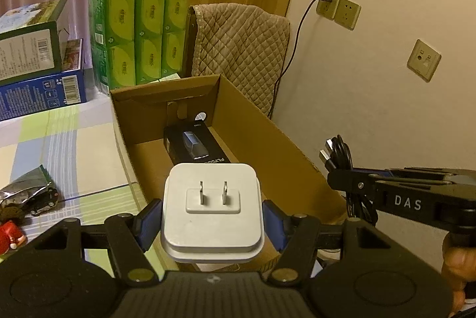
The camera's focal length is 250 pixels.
(1) In terms of actual physical length, which is longer, the cardboard box at (x=112, y=4) or the white square two-prong plug adapter at (x=213, y=222)?
Solution: The cardboard box
(2) Picture-wise, does getting the white square two-prong plug adapter at (x=213, y=222) to the cardboard box at (x=112, y=4) require moving it down or up?
Solution: Up
(3) For a robot that picked up the cardboard box at (x=112, y=4), which way would it carry it to reach the white square two-prong plug adapter at (x=213, y=222), left or right in the frame?
Solution: Right
